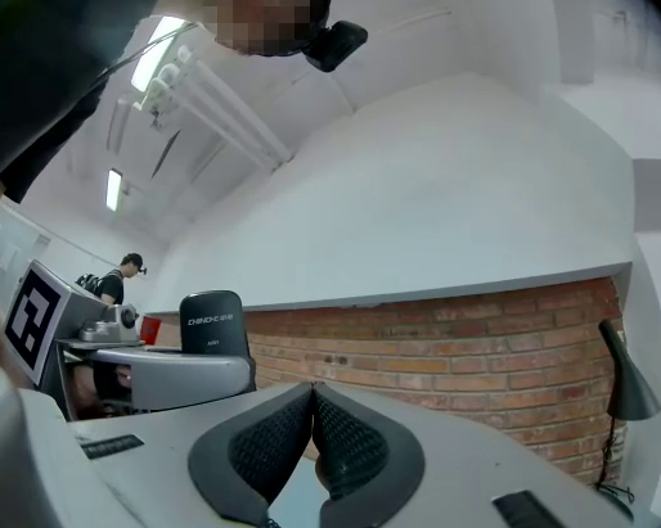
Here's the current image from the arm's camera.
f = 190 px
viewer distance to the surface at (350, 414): 0.07 meters
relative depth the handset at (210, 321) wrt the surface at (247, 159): -1.76 meters
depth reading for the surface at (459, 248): 0.57 meters
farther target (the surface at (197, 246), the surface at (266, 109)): the surface at (197, 246)
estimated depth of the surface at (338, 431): 0.07 meters
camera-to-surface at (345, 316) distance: 0.82 meters
